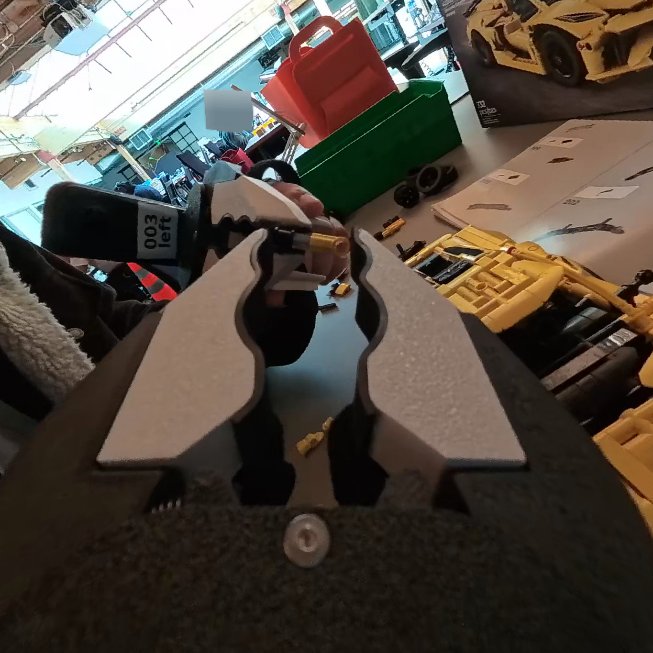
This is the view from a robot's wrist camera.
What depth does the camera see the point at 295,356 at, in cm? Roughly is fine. About 37 centimeters
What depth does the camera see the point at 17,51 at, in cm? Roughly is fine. About 364 centimeters
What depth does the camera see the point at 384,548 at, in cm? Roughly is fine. About 5 centimeters
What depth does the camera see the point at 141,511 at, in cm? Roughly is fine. About 6 centimeters
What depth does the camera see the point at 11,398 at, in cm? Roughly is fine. About 30 centimeters
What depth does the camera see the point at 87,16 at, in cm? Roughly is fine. About 352 centimeters
